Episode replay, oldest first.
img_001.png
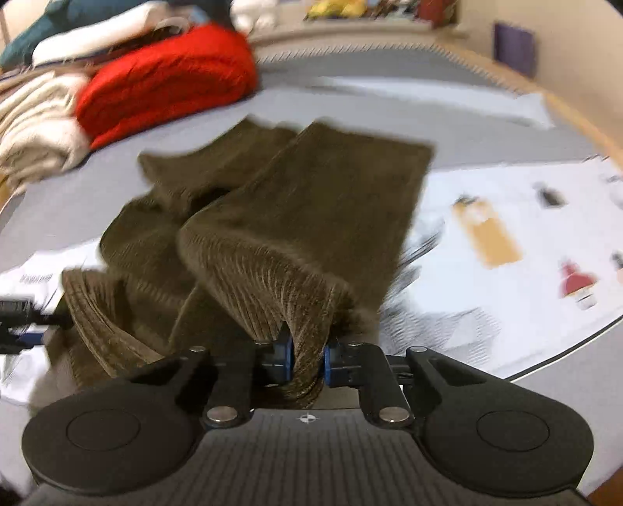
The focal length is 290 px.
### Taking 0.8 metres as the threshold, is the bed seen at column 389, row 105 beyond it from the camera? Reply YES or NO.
NO

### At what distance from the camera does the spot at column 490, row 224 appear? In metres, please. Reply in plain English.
In this image, the depth of the spot at column 490, row 224 is roughly 0.324 metres.

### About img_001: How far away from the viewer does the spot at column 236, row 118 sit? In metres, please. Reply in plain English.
The spot at column 236, row 118 is at a depth of 0.629 metres.

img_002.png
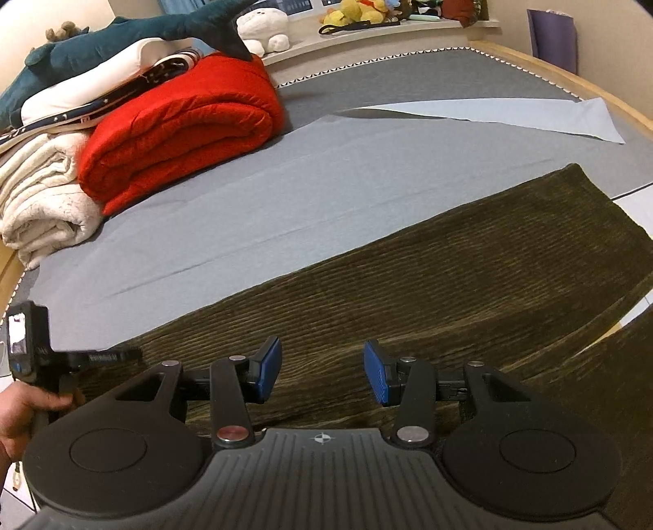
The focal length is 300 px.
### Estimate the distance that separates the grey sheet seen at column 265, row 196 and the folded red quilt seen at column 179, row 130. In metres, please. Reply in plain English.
Going straight from the grey sheet seen at column 265, row 196 to the folded red quilt seen at column 179, row 130 covers 0.297 metres.

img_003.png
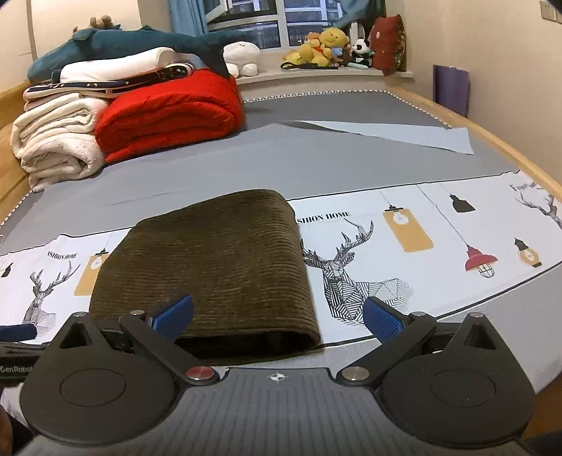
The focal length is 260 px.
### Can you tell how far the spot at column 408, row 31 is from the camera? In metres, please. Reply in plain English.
The estimated depth of the spot at column 408, row 31 from the camera is 0.960 metres.

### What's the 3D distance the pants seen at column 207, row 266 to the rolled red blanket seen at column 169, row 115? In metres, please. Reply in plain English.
The Euclidean distance from the pants seen at column 207, row 266 to the rolled red blanket seen at column 169, row 115 measures 0.682 metres.

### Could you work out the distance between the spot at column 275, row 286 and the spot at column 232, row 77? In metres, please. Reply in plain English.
Going straight from the spot at column 275, row 286 to the spot at column 232, row 77 covers 1.034 metres.

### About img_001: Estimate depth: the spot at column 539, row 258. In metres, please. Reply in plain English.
The camera is separated from the spot at column 539, row 258 by 0.278 metres.

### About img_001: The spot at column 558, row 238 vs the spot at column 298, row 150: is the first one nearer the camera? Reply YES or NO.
YES

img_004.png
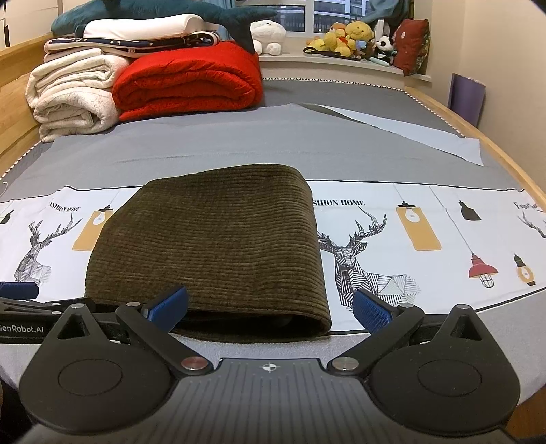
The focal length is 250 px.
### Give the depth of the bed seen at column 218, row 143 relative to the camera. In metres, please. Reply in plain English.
The distance from the camera to the bed seen at column 218, row 143 is 0.629 metres.

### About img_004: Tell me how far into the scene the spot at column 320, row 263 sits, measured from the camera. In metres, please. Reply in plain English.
The spot at column 320, row 263 sits 0.290 metres from the camera.

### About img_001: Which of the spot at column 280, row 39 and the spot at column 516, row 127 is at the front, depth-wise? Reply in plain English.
Of the spot at column 516, row 127 and the spot at column 280, row 39, the one nearer the lens is the spot at column 516, row 127.

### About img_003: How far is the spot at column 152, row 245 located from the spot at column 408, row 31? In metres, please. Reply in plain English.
Measured in 3D, the distance from the spot at column 152, row 245 to the spot at column 408, row 31 is 1.544 metres.

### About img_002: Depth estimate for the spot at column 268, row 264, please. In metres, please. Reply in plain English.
From the lens, the spot at column 268, row 264 is about 0.403 metres away.

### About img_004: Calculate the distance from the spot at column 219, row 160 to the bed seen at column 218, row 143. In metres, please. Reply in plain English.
The actual distance between the spot at column 219, row 160 and the bed seen at column 218, row 143 is close to 0.095 metres.

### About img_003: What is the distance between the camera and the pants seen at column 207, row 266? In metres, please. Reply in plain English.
The z-distance from the camera to the pants seen at column 207, row 266 is 0.337 metres.

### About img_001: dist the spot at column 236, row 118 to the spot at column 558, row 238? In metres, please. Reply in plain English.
The vector from the spot at column 236, row 118 to the spot at column 558, row 238 has a length of 0.697 metres.

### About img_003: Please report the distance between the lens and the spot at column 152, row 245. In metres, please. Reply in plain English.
The spot at column 152, row 245 is at a depth of 0.370 metres.

